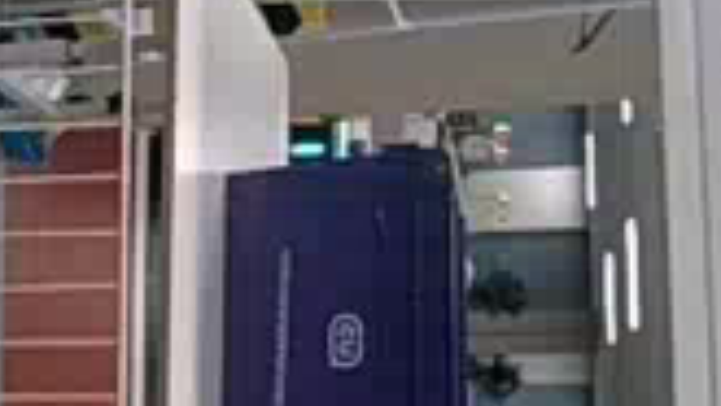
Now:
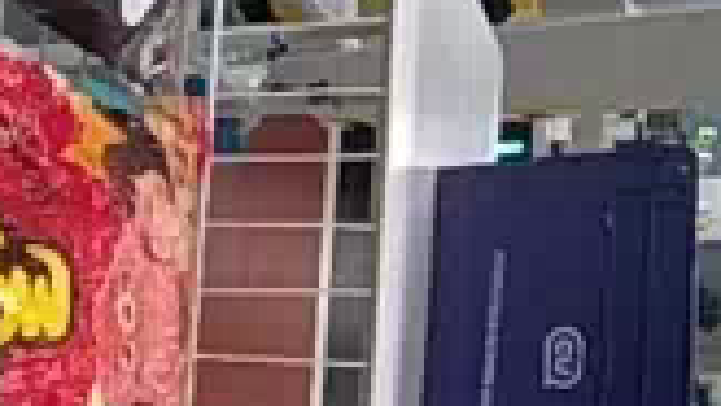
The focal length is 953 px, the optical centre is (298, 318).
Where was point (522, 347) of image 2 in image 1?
[308, 333]
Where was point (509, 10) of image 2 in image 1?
[296, 23]
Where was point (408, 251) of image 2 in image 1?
[200, 249]
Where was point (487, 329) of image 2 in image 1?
[278, 320]
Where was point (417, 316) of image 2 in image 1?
[214, 312]
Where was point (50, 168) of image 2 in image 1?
out of view
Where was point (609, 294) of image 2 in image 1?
[382, 283]
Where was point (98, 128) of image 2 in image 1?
out of view
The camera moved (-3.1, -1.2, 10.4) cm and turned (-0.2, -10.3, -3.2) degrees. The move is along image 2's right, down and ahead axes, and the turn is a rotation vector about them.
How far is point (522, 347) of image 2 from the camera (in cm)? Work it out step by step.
In image 1: (308, 333)
Lens distortion: small
Corrected for the turn = (308, 333) rotated by (0.2, 10.3, 3.2) degrees = (481, 335)
Disparity in x = 481 - 522 = -41 px
Pixels from centre = 481 - 298 = 183 px
Depth = (focal length · move right - pixels from centre · move ahead) / disparity = (953 · (-3.1) - 183 · 10.4) / (-41) = (-2954.3 - 1903.2) / (-41) = -4857.5 / (-41) = 118.5 cm
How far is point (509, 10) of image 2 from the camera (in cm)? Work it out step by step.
In image 1: (296, 23)
Lens distortion: small
Corrected for the turn = (296, 23) rotated by (0.2, 10.3, 3.2) degrees = (486, 19)
Disparity in x = 486 - 509 = -23 px
Pixels from centre = 486 - 298 = 188 px
Depth = (focal length · move right - pixels from centre · move ahead) / disparity = (953 · (-3.1) - 188 · 10.4) / (-23) = (-2954.3 - 1955.2) / (-23) = -4909.5 / (-23) = 213.5 cm
